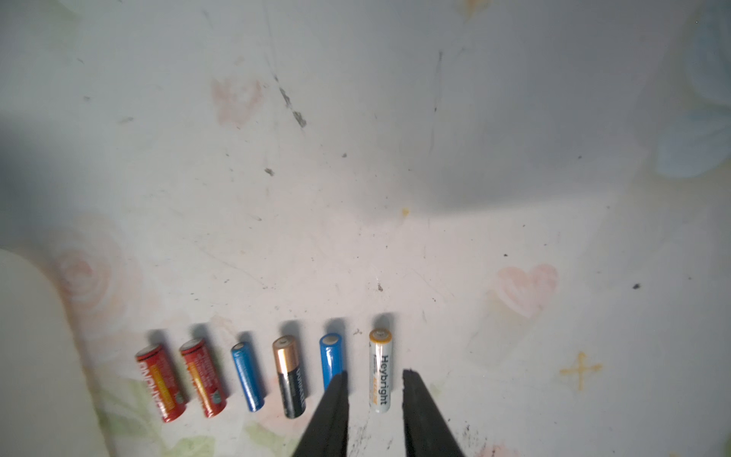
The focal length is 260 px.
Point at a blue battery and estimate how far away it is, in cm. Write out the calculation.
Position in the image: (242, 349)
Endpoints: (239, 343), (256, 411)
Size in pixels = sqrt((256 - 239)^2 + (411 - 343)^2) = 70 px
Real size: about 4.6 cm
Depth = focal length * real size / size in pixels = 260 * 4.6 / 70 = 17.1 cm
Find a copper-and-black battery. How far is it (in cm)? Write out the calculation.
Position in the image: (285, 345)
Endpoints: (283, 336), (296, 417)
Size in pixels = sqrt((296 - 283)^2 + (417 - 336)^2) = 82 px
Real size: about 5.1 cm
Depth = focal length * real size / size in pixels = 260 * 5.1 / 82 = 16.2 cm
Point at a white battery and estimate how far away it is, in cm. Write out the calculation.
Position in the image: (382, 345)
Endpoints: (380, 328), (380, 412)
Size in pixels = 412 - 328 = 84 px
Real size: about 5.2 cm
Depth = focal length * real size / size in pixels = 260 * 5.2 / 84 = 16.1 cm
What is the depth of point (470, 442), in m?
0.181
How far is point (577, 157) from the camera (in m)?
0.142
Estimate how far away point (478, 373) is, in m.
0.170
